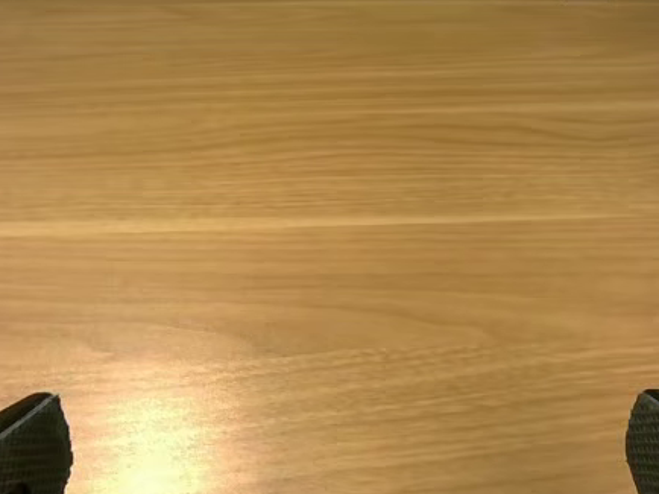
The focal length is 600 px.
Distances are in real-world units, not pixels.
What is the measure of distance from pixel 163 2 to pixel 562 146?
0.356 m

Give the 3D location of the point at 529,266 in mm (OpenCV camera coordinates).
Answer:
(99, 10, 292)

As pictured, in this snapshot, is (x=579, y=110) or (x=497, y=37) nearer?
(x=579, y=110)

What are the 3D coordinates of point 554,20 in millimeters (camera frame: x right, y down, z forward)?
(195, -196, 500)

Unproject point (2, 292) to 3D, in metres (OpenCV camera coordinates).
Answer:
(-0.150, 0.021, 0.275)

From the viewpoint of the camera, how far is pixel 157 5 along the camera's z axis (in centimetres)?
50.5

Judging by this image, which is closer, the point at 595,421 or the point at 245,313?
the point at 595,421

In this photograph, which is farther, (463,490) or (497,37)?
(497,37)

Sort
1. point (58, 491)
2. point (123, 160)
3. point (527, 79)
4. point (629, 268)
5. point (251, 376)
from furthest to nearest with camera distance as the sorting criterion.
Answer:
point (527, 79) > point (123, 160) > point (629, 268) > point (251, 376) > point (58, 491)

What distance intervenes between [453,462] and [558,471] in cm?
3.8

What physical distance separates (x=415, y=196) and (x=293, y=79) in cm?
14.7

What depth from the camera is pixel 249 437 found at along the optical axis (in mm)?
227

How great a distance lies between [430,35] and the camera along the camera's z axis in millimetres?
473

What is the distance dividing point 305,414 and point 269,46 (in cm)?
31.3

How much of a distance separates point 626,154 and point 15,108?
1.282ft

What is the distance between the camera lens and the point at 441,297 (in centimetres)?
27.7

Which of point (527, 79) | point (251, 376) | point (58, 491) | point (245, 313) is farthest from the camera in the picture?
point (527, 79)

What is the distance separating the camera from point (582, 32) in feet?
1.587

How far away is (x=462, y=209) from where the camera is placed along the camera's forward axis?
32.2 centimetres

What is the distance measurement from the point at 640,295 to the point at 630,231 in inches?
1.81

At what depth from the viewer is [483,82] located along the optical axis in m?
0.420

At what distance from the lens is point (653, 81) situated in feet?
1.406

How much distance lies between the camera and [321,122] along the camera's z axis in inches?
14.98
